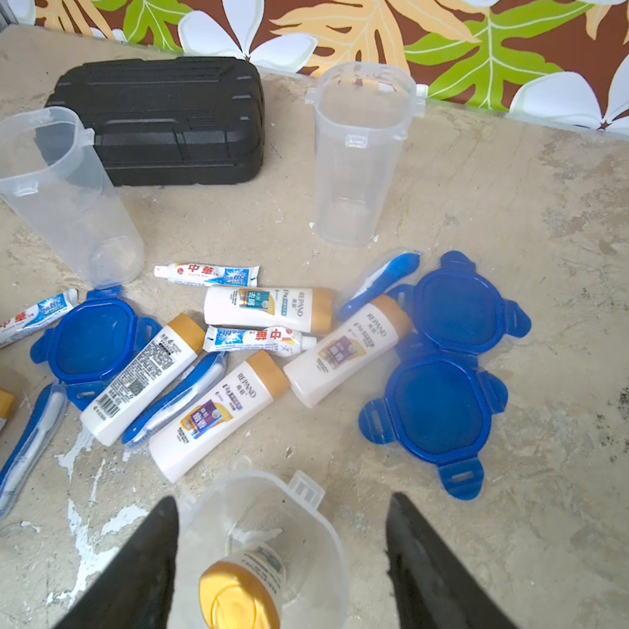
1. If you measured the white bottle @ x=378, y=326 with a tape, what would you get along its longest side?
0.119 m
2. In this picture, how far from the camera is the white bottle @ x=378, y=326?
0.312 m
